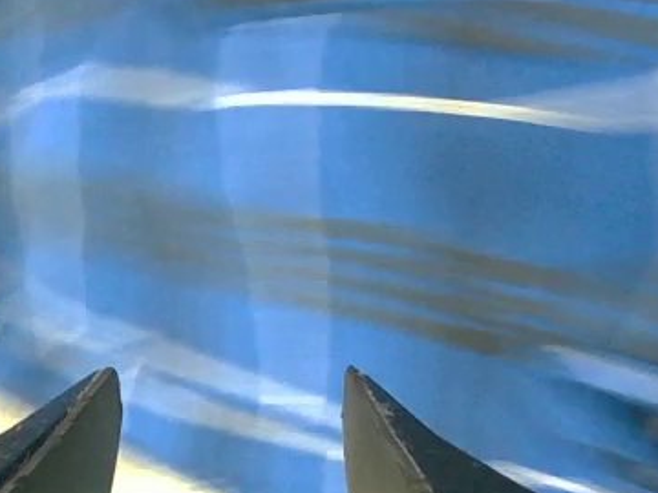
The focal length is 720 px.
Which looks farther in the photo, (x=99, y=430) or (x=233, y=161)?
(x=233, y=161)

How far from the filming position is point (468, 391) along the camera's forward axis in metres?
0.200

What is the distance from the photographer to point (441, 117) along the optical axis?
0.617 feet

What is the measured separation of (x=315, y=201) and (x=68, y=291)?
14.8cm

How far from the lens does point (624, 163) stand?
6.50 inches

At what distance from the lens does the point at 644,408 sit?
0.174 metres

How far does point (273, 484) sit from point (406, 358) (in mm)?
83

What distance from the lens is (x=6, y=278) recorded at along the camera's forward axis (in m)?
0.338

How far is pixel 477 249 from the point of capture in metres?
0.188

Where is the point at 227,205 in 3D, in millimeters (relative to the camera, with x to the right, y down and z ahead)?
(-34, -13, 235)

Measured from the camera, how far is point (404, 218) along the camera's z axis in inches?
7.81

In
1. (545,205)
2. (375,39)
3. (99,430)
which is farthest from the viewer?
(375,39)

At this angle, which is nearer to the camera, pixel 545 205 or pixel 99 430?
pixel 99 430

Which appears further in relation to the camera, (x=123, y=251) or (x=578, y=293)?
(x=123, y=251)

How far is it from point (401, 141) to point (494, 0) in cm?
4.0

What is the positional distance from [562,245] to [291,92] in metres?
0.089

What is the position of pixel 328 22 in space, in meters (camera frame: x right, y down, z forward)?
(-0.001, -0.063, 0.208)

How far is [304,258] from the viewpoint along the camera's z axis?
0.725 ft

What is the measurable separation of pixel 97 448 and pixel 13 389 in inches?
10.44

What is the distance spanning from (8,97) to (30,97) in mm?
20

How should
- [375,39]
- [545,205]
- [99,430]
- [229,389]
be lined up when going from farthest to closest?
1. [229,389]
2. [375,39]
3. [545,205]
4. [99,430]

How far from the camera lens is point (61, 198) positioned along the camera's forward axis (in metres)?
0.297

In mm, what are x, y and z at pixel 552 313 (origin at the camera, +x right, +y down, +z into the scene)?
(54, 17, 182)
